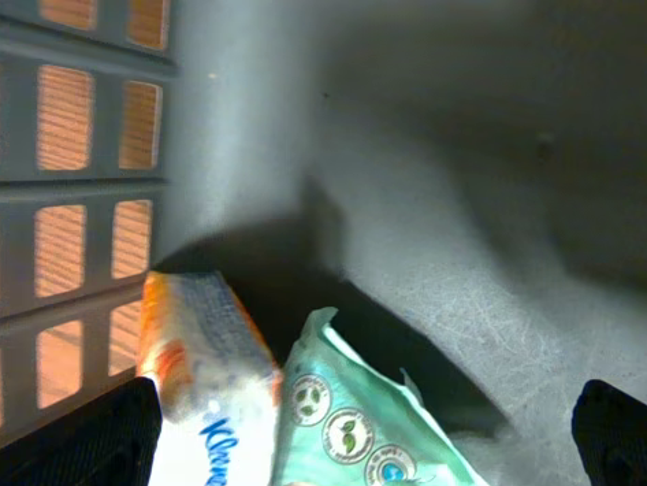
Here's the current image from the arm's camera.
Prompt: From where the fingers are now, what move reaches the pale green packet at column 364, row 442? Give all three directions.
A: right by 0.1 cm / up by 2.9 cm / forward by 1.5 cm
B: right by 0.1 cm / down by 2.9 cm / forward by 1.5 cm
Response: B

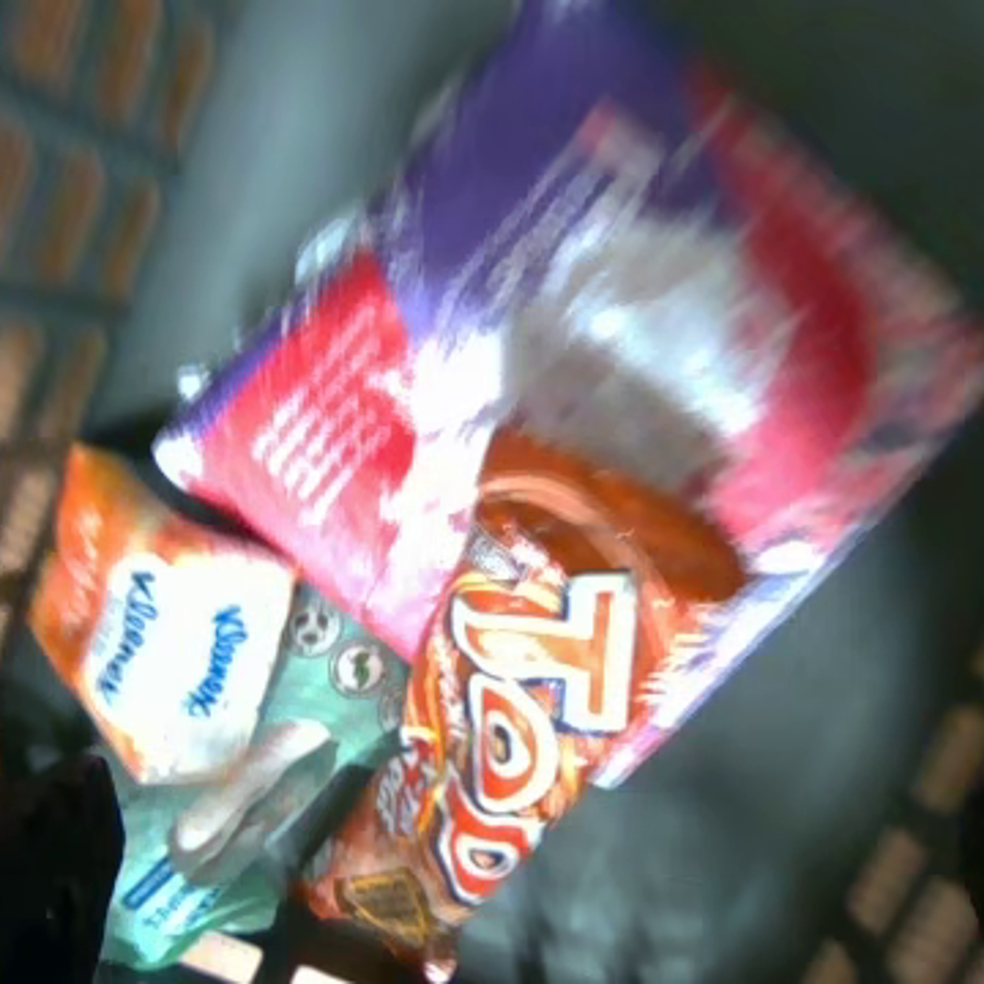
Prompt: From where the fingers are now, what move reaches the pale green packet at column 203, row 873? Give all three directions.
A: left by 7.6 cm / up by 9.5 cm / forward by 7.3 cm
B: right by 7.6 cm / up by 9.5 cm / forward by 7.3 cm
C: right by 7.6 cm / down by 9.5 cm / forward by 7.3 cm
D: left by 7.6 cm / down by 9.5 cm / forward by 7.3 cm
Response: D

